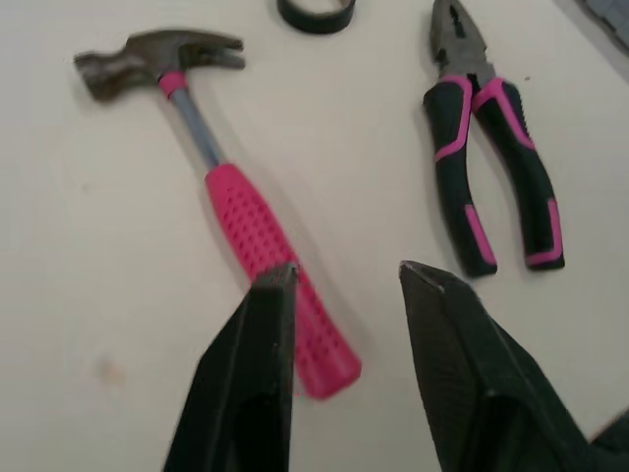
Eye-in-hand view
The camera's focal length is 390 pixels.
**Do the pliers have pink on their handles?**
Yes, the pliers have black handles with pink trim.

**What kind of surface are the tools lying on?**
A plain, off-white flat surface

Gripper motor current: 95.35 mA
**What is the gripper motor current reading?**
The gripper motor current is 95.35 mA.

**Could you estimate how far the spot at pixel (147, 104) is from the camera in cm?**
Around 18.8 cm.

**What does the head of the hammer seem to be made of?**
Grey metal

